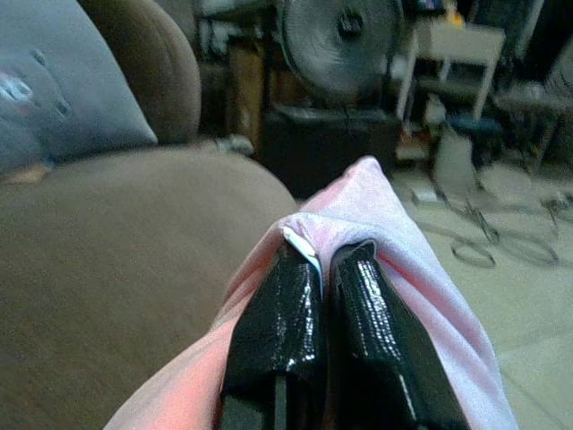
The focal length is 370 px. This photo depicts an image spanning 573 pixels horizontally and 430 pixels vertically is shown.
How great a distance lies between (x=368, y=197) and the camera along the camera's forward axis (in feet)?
0.521

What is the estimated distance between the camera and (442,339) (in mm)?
102

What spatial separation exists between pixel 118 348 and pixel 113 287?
4.6 cm

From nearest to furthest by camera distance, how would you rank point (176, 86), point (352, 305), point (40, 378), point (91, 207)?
point (352, 305) → point (40, 378) → point (91, 207) → point (176, 86)

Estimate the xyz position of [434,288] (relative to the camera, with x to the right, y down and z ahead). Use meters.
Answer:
(0.043, 0.022, 0.108)

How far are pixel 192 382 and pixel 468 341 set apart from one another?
0.084m

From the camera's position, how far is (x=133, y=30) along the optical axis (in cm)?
57.8

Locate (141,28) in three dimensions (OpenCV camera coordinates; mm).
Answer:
(-239, -298, 585)

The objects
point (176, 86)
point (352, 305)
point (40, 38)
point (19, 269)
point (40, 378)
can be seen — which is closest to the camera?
point (352, 305)

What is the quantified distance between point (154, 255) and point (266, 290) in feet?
0.715

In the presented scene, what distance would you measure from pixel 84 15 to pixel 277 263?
560 millimetres

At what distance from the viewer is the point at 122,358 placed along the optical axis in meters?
0.194

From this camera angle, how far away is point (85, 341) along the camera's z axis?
194 mm

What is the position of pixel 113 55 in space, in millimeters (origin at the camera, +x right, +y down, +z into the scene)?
(-249, -223, 515)

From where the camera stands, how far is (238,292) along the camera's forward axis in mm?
110

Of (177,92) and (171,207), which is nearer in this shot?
(171,207)

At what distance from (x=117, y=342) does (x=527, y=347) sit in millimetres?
944

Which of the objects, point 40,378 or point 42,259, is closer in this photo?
point 40,378

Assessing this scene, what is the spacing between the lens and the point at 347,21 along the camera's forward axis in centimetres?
125.9

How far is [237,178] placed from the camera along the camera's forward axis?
1.498ft

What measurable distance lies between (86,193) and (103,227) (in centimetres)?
7.4

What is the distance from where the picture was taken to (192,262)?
0.274m

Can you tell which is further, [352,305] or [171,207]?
[171,207]
